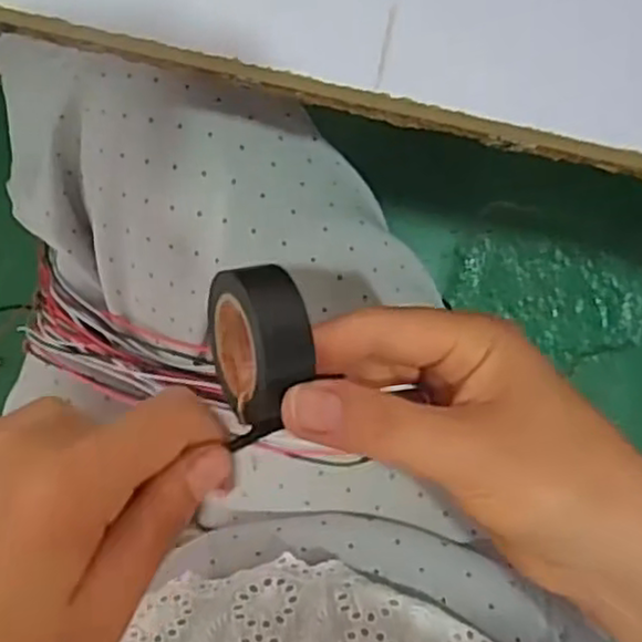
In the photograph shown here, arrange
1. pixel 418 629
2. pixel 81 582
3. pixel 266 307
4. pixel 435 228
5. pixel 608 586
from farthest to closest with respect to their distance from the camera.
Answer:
pixel 435 228, pixel 418 629, pixel 608 586, pixel 266 307, pixel 81 582

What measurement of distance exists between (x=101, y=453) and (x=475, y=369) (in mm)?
125

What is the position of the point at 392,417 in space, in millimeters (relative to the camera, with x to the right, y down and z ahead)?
(21, 29, 241)

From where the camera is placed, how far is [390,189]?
3.437 feet

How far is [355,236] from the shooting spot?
0.406 metres

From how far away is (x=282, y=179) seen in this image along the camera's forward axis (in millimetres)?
390

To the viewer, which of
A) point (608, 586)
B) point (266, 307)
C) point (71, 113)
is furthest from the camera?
point (71, 113)

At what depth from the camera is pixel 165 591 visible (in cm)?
37.2

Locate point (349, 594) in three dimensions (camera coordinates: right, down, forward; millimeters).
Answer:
(12, 127, 368)

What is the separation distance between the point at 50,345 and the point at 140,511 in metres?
0.258

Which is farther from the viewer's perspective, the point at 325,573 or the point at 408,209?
the point at 408,209

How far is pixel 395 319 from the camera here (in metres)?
0.264

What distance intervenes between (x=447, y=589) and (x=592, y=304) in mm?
781

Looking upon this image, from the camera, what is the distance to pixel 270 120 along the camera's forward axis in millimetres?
394

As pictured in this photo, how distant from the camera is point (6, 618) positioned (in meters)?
0.201

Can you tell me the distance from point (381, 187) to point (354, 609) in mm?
750

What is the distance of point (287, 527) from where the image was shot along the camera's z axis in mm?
401

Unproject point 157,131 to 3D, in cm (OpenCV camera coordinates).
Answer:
(-8.1, -9.5, 37.9)

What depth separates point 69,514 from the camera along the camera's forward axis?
21.6cm

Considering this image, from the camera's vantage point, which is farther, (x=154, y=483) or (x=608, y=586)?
(x=608, y=586)

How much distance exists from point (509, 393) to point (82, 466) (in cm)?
13.7

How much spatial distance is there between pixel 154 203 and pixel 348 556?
20.0 centimetres

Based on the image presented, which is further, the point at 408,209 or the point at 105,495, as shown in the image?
the point at 408,209
